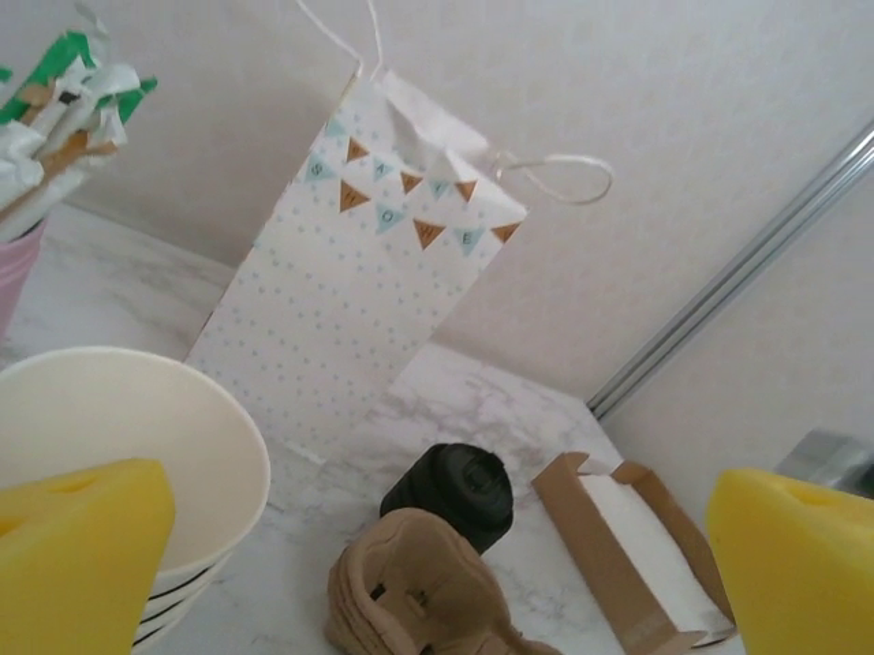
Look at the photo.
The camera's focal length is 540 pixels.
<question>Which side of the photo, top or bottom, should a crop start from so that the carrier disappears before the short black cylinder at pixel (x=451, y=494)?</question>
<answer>Bottom.</answer>
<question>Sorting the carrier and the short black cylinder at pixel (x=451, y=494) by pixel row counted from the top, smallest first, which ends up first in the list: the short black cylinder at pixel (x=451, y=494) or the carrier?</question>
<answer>The short black cylinder.</answer>
